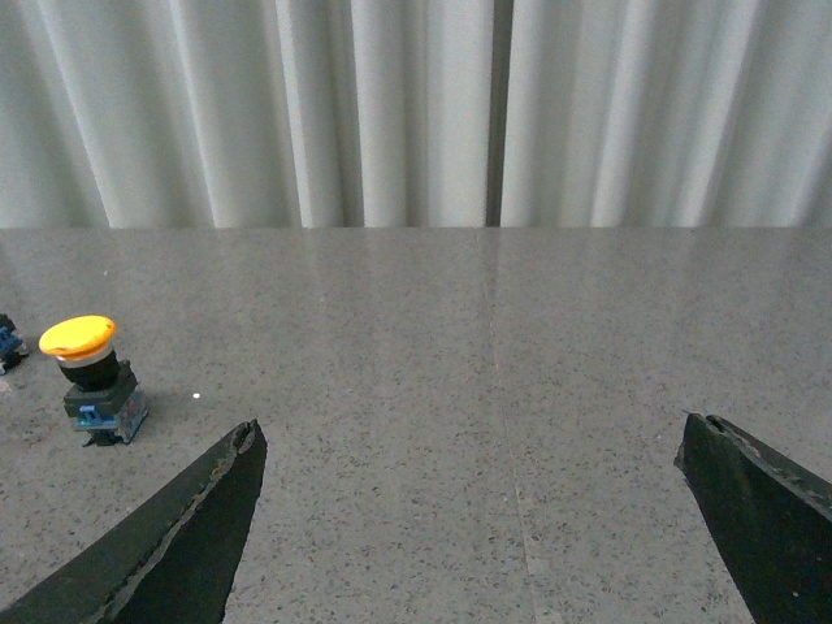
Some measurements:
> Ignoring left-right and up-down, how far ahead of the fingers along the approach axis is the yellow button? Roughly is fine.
167 millimeters
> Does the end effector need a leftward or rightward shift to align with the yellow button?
left
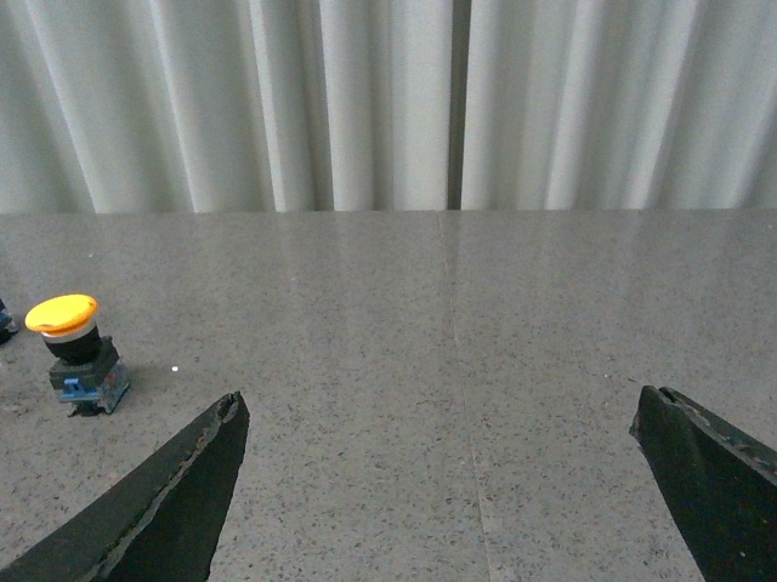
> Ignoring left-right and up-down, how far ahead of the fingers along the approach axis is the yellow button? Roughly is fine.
166 millimeters
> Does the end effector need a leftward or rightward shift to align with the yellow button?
left
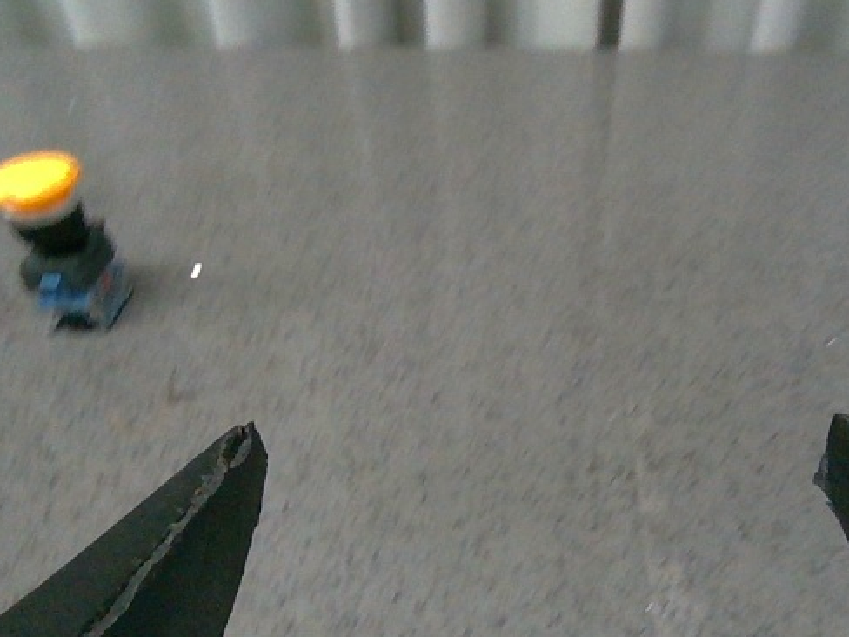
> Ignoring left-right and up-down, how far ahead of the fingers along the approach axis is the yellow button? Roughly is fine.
186 millimeters
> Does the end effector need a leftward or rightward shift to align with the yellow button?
left
